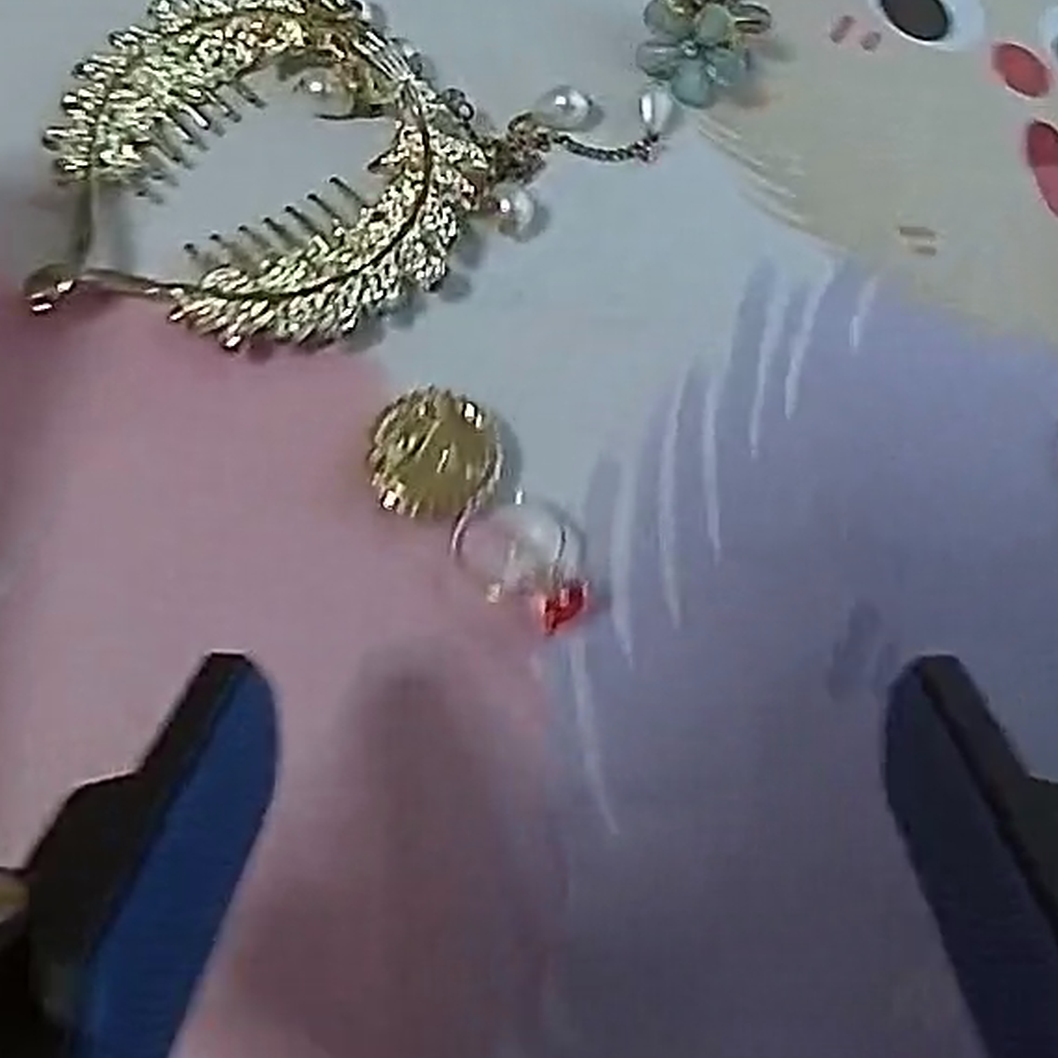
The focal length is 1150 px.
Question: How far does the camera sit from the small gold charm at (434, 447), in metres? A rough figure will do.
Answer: 0.16

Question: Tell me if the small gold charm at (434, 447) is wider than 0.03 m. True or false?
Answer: False.

